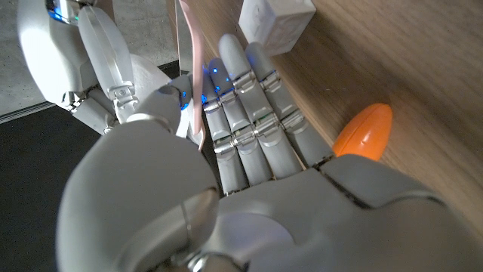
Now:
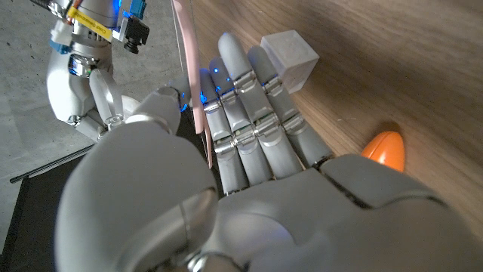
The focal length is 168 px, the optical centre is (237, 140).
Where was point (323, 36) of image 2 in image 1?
out of view
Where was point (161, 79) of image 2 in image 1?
[135, 29]
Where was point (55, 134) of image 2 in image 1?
[1, 83]
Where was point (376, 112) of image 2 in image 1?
[368, 82]
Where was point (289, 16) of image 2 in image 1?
out of view
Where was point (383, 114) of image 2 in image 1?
[375, 84]
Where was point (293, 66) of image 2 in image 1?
[286, 15]
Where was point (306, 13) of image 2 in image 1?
out of view
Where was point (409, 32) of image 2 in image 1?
out of view
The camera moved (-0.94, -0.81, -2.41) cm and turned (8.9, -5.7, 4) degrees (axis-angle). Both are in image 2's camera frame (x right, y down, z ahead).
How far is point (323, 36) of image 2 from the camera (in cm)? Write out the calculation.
In image 1: out of view, so can't triangulate
Estimated depth ≈ 19.5 cm
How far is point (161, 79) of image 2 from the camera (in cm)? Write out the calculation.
In image 1: (135, 29)
Lens distortion: small, but non-square pixels can throw off triangulation
Estimated depth ≈ 89.3 cm
